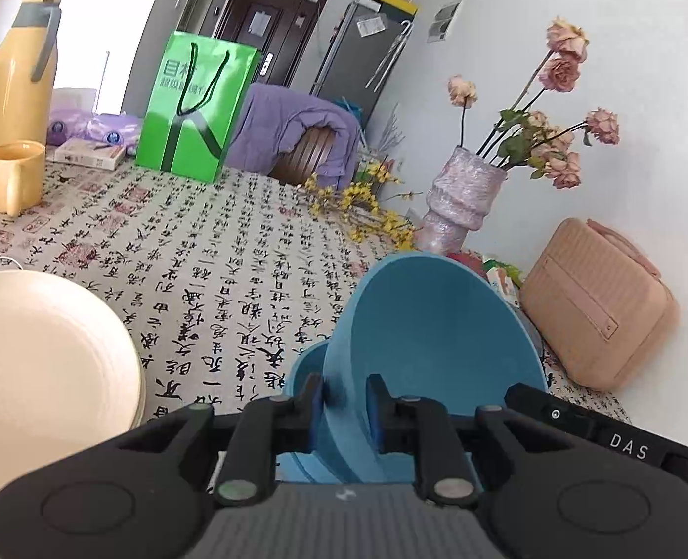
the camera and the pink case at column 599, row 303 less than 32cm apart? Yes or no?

No.

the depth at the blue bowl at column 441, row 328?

21.7cm.

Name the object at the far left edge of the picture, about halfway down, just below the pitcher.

It is a yellow mug.

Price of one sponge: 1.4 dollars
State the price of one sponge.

One sponge costs 1.4 dollars.

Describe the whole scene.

A table covered with a cloth printed with Chinese characters holds tableware, a green bag, a vase of flowers and a pinkish case. A chair with purple fabric draped over it stands at the far side of the table. Behind it are a dark door and a pale wall.

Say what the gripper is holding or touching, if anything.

The gripper's fingers are on either side of the rim of a blue bowl.

